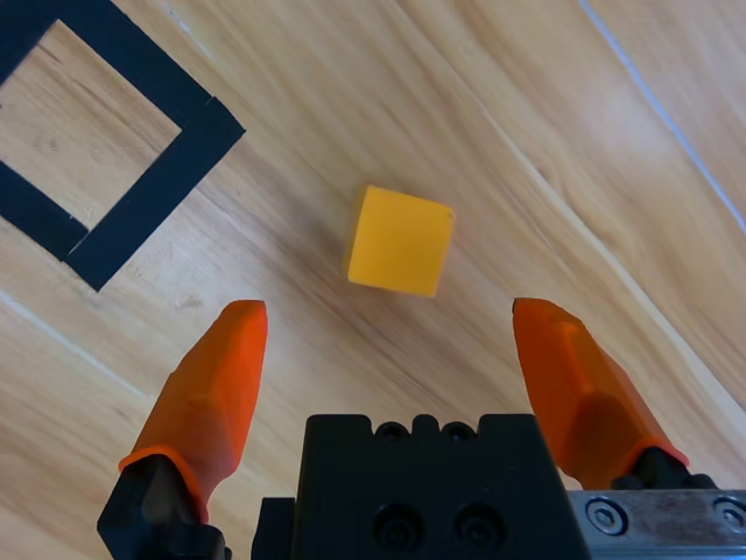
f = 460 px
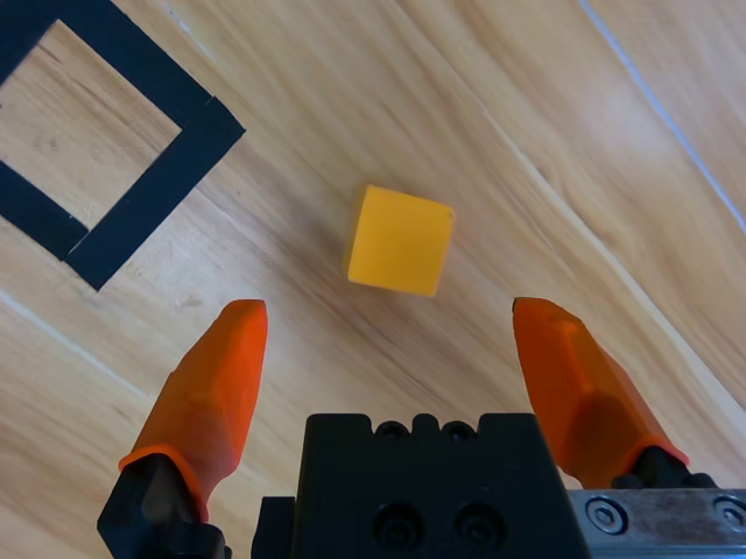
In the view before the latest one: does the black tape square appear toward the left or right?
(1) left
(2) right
(1) left

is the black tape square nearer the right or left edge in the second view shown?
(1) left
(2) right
(1) left

